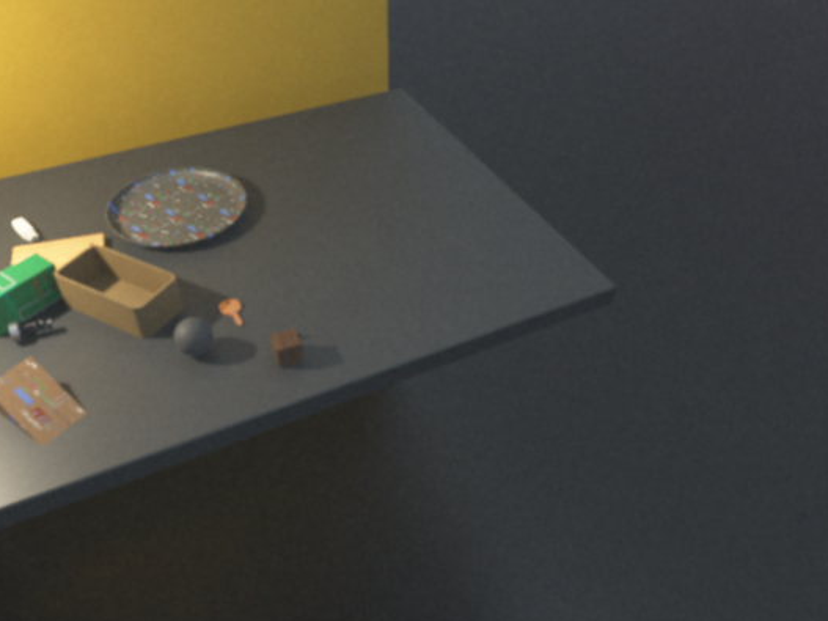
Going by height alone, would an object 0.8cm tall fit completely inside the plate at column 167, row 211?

Yes

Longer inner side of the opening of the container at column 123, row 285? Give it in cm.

About 12.6cm

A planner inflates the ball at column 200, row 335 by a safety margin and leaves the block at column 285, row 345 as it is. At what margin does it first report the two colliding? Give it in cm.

About 6.4cm

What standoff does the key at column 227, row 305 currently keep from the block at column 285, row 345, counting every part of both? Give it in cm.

About 5.9cm

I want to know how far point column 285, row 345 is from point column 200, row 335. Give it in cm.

About 9.3cm

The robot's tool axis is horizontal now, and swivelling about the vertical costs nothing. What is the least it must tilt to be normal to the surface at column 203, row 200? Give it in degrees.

About 90 deg

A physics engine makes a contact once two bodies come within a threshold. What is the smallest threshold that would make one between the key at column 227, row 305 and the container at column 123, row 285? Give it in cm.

About 4.4cm

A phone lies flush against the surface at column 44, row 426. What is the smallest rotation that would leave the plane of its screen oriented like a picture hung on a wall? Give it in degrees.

About 66 deg

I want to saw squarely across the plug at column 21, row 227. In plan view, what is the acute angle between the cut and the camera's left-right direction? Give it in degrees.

About 45 deg

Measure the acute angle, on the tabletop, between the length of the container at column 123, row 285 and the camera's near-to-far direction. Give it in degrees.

About 63 deg

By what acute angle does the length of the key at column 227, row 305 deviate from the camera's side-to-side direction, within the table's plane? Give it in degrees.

About 62 deg

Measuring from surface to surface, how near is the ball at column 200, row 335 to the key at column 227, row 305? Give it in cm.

About 3.8cm

